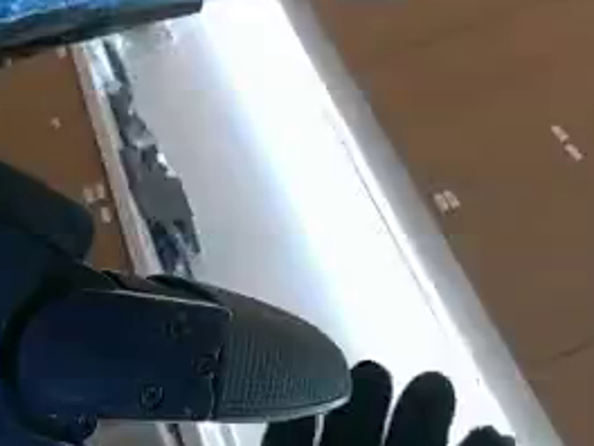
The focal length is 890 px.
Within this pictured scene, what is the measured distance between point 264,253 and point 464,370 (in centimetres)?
68.2

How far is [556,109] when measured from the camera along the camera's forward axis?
240.8 centimetres

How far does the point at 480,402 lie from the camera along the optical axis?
6.944 feet

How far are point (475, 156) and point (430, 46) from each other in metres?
0.423

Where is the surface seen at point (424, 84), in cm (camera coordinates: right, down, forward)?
(36.2, -39.9, 252.9)

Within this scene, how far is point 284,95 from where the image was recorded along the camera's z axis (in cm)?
289.6

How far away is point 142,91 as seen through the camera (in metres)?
2.977

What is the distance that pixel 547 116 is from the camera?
239.8cm

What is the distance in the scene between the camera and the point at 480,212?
2.276m

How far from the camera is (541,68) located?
8.182ft

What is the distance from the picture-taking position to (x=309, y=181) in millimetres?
2664

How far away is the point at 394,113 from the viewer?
8.176 ft

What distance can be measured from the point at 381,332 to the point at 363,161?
487 mm

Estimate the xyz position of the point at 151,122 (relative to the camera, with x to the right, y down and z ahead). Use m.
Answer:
(-0.479, -0.332, 2.883)

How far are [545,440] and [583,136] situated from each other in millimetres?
819

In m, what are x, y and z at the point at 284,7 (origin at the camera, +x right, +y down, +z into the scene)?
(-0.043, -0.728, 2.951)

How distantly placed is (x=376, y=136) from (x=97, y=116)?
2.631ft
